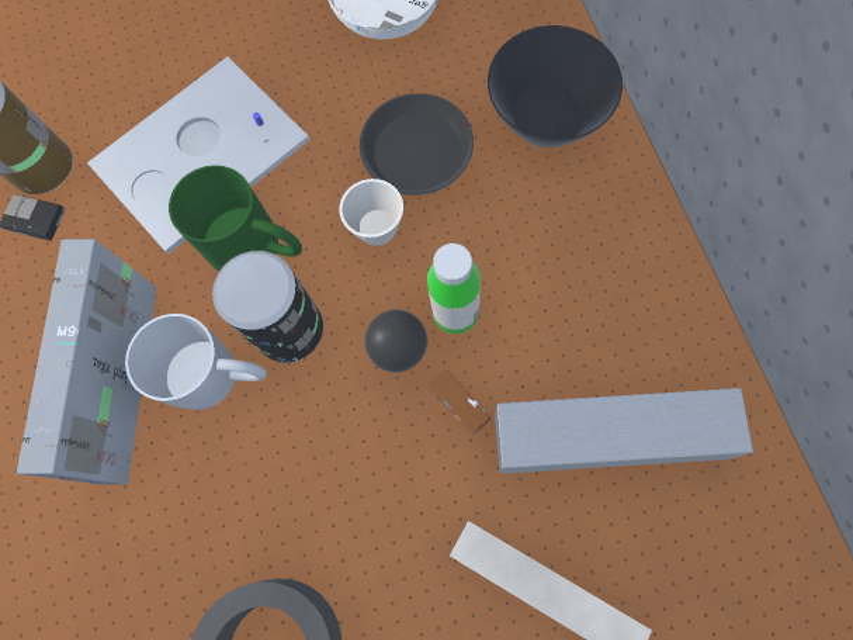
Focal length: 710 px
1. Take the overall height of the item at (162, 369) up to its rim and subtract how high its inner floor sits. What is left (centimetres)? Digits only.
7.0
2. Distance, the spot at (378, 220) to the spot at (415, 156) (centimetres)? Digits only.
7.8
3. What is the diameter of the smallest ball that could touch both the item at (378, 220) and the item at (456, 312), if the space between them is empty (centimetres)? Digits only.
6.4
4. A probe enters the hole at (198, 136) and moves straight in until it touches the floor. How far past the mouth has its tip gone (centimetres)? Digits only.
0.8
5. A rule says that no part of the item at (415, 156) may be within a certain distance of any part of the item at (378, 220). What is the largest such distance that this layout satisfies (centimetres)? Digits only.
1.1
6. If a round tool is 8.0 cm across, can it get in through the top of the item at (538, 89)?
Yes.
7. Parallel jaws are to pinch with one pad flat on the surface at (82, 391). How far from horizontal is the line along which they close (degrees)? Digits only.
0
